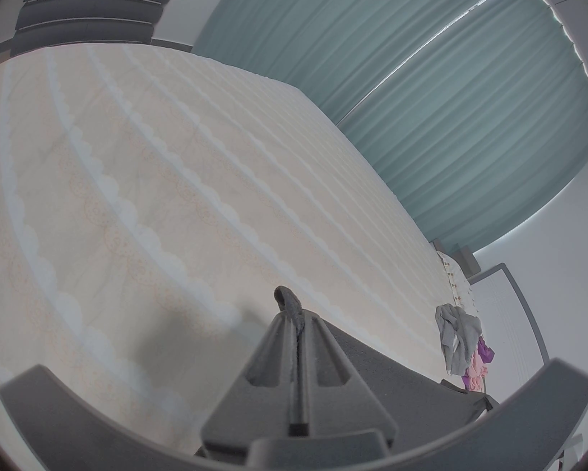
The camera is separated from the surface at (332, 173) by 44.7 centimetres.
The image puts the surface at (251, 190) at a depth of 22.8 centimetres.
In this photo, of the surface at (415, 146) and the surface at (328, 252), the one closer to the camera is the surface at (328, 252).
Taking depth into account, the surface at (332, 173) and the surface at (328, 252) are 25.5 centimetres apart.
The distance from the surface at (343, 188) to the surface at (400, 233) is 33.2 centimetres.
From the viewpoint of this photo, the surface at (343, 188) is 44.8 centimetres away.
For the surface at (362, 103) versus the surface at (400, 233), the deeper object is the surface at (362, 103).
